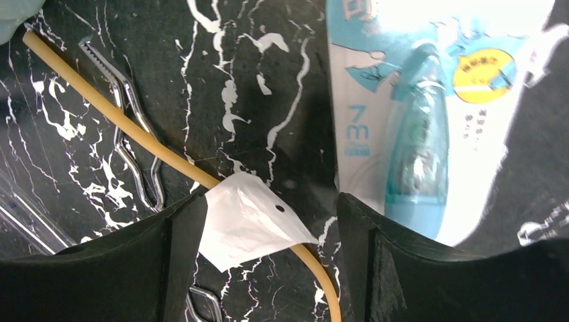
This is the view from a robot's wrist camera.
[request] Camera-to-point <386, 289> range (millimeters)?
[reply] About 78 mm from the camera.
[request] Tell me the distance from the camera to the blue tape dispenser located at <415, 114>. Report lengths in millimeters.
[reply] That's 126 mm.
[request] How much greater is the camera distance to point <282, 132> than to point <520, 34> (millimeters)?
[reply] by 45 mm
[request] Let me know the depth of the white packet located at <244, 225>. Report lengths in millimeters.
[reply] Looks like 177 mm.
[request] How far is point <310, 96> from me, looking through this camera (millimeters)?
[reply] Approximately 143 mm.
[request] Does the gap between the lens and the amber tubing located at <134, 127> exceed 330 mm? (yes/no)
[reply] no
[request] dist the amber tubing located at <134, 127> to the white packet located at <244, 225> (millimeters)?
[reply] Best guess: 85 mm.
